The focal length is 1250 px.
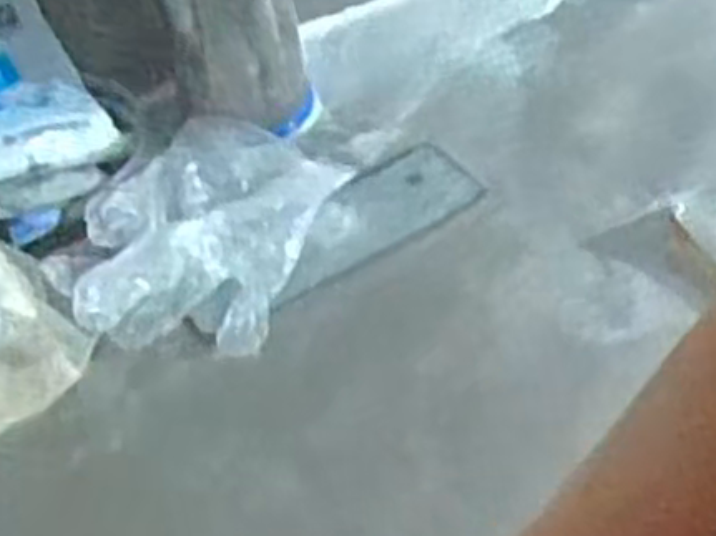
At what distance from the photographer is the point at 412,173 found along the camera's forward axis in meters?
0.791

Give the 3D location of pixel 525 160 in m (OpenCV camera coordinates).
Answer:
(0.107, -0.068, 0.784)

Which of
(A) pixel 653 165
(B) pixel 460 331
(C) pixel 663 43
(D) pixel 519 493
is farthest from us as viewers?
(C) pixel 663 43

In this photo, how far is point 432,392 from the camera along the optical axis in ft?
2.152

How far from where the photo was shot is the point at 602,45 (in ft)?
2.850

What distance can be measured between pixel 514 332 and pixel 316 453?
12.9cm

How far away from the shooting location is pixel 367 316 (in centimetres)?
70.6

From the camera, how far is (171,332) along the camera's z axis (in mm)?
712

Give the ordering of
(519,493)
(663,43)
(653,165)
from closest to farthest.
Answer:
1. (519,493)
2. (653,165)
3. (663,43)

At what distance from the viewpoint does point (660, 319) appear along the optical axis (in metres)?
0.656

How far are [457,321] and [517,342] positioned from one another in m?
0.039

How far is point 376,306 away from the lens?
2.330 feet

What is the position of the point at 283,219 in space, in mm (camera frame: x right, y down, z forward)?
(-43, -28, 740)

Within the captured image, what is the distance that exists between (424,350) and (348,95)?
9.66 inches

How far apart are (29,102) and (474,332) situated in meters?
0.304

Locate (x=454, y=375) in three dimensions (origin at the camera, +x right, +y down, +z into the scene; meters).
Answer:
(0.051, 0.057, 0.662)

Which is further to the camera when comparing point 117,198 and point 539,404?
point 117,198

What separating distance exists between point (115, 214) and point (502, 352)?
241mm

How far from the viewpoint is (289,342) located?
2.288ft

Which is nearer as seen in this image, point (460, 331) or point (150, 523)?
point (150, 523)

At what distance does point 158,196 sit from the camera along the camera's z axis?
2.503ft

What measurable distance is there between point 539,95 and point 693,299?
22.9 cm
